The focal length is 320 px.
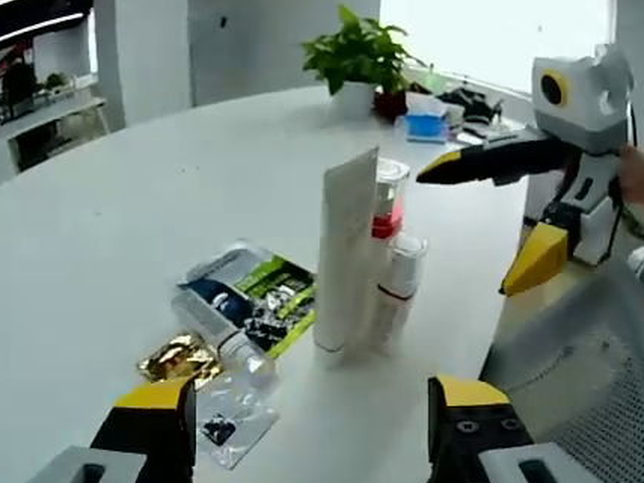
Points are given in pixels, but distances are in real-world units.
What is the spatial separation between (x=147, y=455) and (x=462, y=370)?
0.934 feet

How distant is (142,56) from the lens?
199.3cm

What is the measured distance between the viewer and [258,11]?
7.571ft

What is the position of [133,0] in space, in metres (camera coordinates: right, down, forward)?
(-1.434, -1.910, 1.636)

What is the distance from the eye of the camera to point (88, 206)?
1.563 feet

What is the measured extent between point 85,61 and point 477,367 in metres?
6.002

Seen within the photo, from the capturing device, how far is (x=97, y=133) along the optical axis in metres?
2.329

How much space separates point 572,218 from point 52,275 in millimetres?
558

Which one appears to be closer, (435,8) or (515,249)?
(515,249)

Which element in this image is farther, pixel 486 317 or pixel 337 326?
pixel 486 317

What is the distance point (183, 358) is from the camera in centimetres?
26.3

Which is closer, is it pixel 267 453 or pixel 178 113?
pixel 267 453

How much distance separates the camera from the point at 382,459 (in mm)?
201

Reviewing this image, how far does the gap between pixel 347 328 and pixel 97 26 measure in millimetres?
3113

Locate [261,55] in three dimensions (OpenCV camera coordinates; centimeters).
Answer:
(-53.0, -171.8, 254.8)

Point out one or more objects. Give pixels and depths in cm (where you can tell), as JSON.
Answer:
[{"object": "white tube", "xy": [346, 252], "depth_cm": 19.1}, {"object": "potted plant", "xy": [359, 56], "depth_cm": 83.3}, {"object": "clear packet", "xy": [231, 418]}, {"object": "gold packet", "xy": [178, 359], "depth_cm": 26.1}]

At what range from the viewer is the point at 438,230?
1.533 ft

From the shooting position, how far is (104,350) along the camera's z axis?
0.253 m
